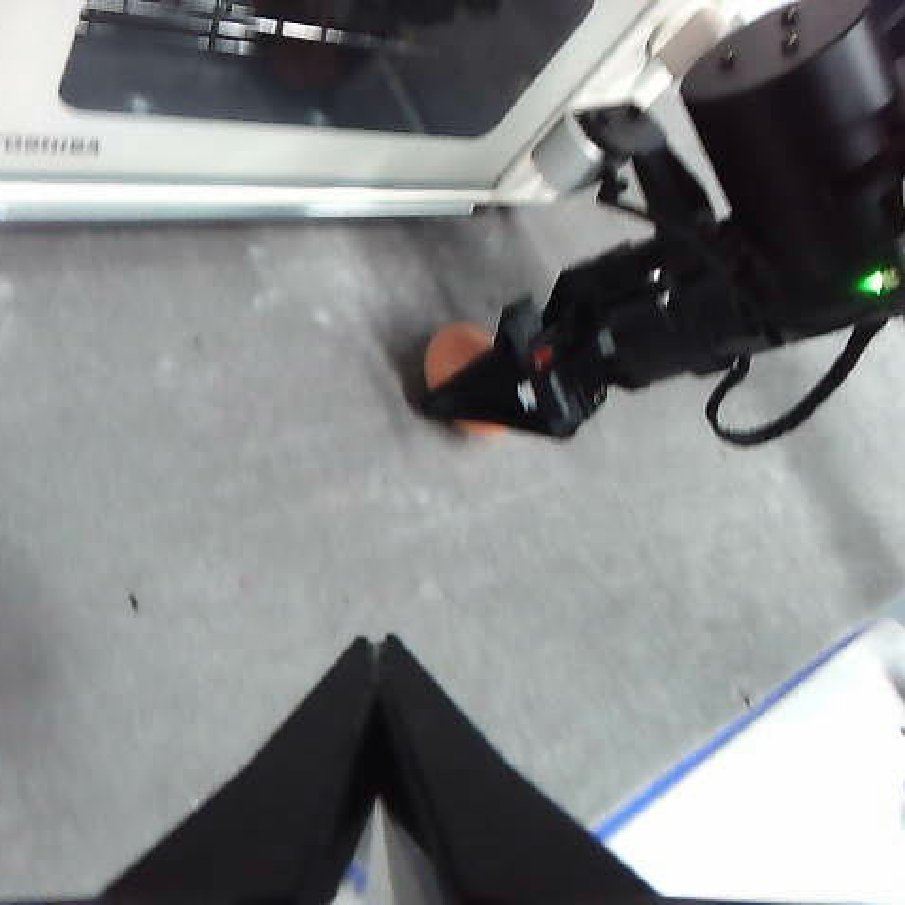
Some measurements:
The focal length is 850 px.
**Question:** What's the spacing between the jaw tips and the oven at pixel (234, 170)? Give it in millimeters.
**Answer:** 305 millimeters.

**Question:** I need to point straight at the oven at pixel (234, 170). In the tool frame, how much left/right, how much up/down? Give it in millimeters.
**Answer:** Left 64 millimeters; up 55 millimeters.

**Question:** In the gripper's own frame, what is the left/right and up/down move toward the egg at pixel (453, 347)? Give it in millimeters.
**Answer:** Right 37 millimeters; down 31 millimeters.

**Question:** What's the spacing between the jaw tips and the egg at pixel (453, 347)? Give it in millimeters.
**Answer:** 325 millimeters.

